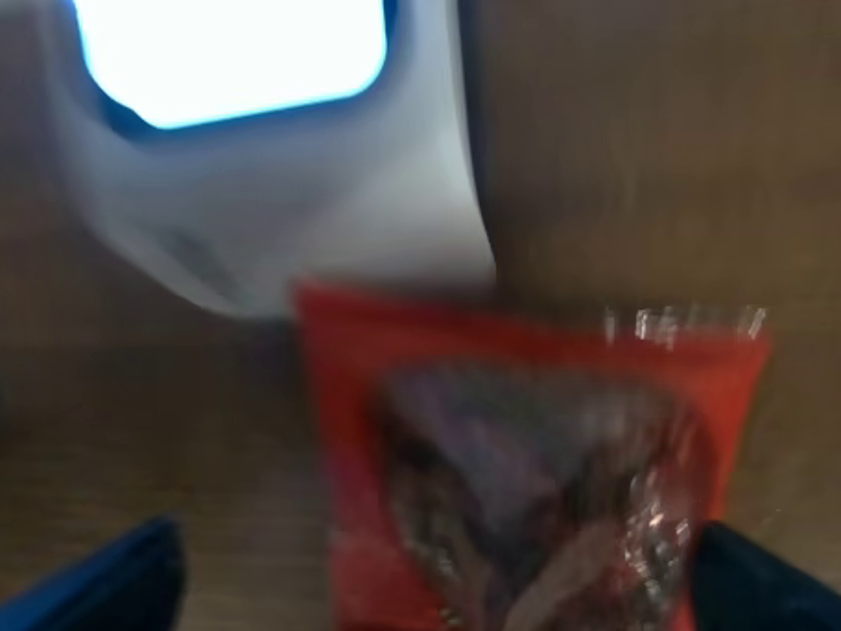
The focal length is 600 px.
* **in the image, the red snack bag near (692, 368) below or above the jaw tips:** above
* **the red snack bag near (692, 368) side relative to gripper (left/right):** right
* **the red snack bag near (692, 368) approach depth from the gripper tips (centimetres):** 4.9
